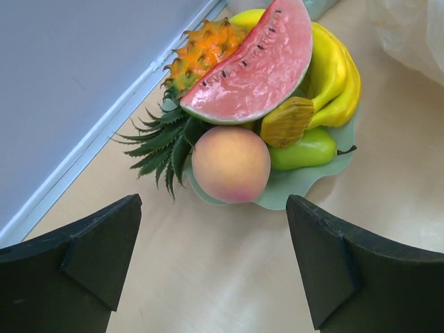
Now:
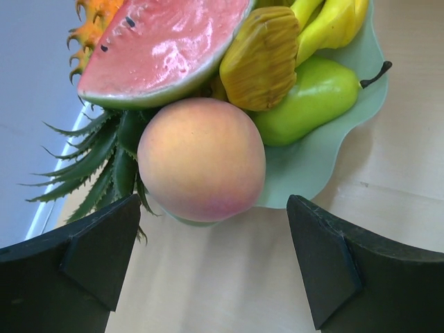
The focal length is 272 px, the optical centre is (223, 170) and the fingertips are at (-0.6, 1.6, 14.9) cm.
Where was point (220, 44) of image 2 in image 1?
[269, 106]
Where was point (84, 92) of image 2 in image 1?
[186, 105]
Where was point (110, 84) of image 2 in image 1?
[202, 107]
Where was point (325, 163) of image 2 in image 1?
[301, 190]
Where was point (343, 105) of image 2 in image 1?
[322, 160]
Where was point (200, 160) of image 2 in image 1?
[237, 165]
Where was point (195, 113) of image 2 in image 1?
[242, 138]
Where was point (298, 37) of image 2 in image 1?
[311, 117]
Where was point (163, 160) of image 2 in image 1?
[216, 158]
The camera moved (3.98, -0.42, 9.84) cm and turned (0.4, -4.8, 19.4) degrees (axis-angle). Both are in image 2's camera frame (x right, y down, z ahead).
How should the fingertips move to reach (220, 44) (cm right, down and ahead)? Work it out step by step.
In image 1: (269, 106)
Lens distortion: small
With the camera's turn undone = (269, 106) rotated by (-0.4, 4.8, -19.4) degrees = (268, 91)
Disparity in x = 268 - 220 = 48 px
Pixels from centre = 268 - 223 = 45 px
Depth = (focal length × move right - pixels from centre × move ahead) / disparity = (272 × 3.98 - 45 × 9.84) / 48 = (1082.56 - 442.8) / 48 = 639.76 / 48 = 13.3 cm
Right of the camera = (x - centre x) × depth / focal length = (220 - 223) × 13.3 / 272 = -0.1 cm
Down from the camera = (y - centre y) × depth / focal length = (44 - 170) × 13.3 / 272 = -6.2 cm
Offset = (right, down, depth) - fingertips = (-0.1, -6.2, 13.3) - (-0.6, 1.6, 14.9) = (0.5, -7.8, -1.6) cm
Between the fingers? no
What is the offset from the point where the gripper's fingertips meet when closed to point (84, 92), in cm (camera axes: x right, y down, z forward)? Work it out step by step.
In image 1: (186, 105)
Lens distortion: small
With the camera's turn undone = (186, 105) rotated by (-0.4, 4.8, -19.4) degrees = (190, 120)
Disparity in x = 190 - 84 = 106 px
Pixels from centre = 190 - 223 = -33 px
Depth = (focal length × move right - pixels from centre × move ahead) / disparity = (272 × 3.98 - (-33) × 9.84) / 106 = (1082.56 - (-324.72)) / 106 = 1407.28 / 106 = 13.3 cm
Right of the camera = (x - centre x) × depth / focal length = (84 - 223) × 13.3 / 272 = -6.8 cm
Down from the camera = (y - centre y) × depth / focal length = (92 - 170) × 13.3 / 272 = -3.8 cm
Offset = (right, down, depth) - fingertips = (-6.8, -3.8, 13.3) - (-0.6, 1.6, 14.9) = (-6.2, -5.4, -1.6) cm
Between the fingers? no
